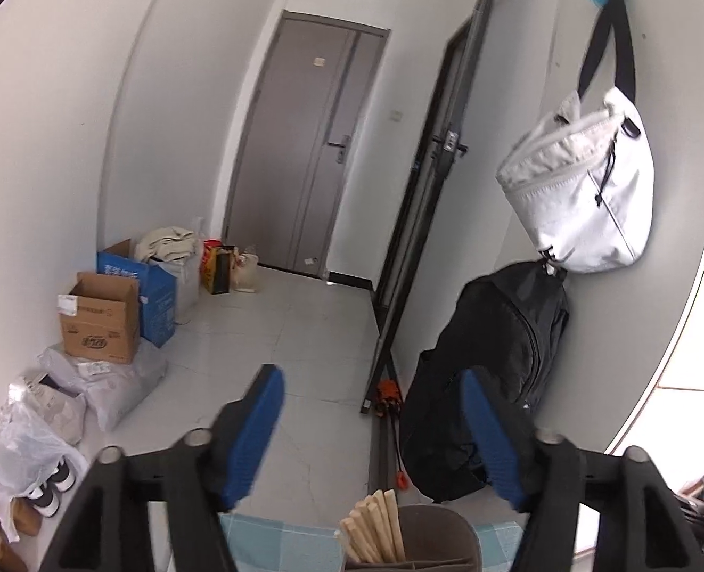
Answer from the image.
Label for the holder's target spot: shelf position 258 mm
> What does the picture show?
A gripper's view of a hallway with a closed door at the end, bags and boxes along the left wall, and bags hanging on the right.
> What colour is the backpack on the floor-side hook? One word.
Black
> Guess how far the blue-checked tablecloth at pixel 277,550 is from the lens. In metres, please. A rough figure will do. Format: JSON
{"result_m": 0.3}
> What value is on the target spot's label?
The label gives 258 mm.
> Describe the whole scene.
A pale-floored hallway leads to a closed door, with cardboard boxes, plastic bags and shoes along the left wall. Two bags hang on the right, near an open door. In the foreground, two gripper jaws with blue pads flank a holder of wooden sticks on a checked cloth.
